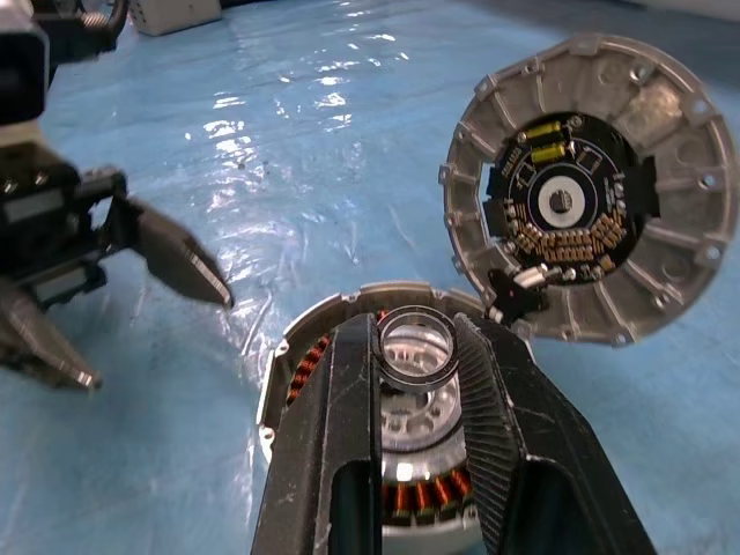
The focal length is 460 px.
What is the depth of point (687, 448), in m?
0.16
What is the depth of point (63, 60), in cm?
16.9
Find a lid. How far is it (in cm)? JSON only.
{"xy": [590, 172], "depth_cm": 13.4}
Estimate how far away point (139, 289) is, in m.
0.25
